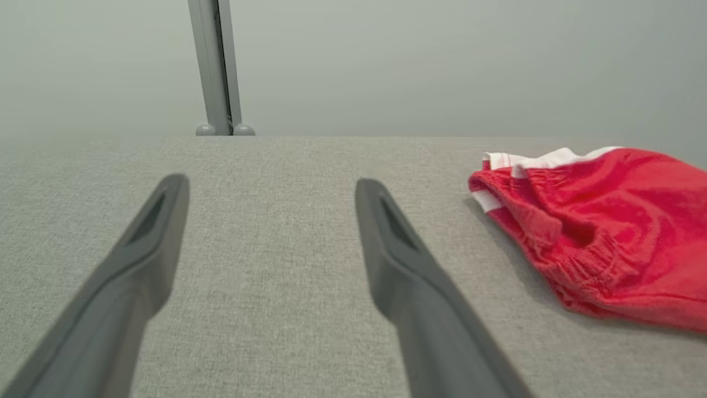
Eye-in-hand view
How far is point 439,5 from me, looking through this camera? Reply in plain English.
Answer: In this image, the depth of point 439,5 is roughly 631 millimetres.
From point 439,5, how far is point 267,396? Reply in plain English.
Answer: Point 439,5 and point 267,396 sit about 590 millimetres from each other.
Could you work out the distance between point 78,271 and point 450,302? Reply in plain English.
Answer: Measured point to point, point 78,271 and point 450,302 are 276 millimetres apart.
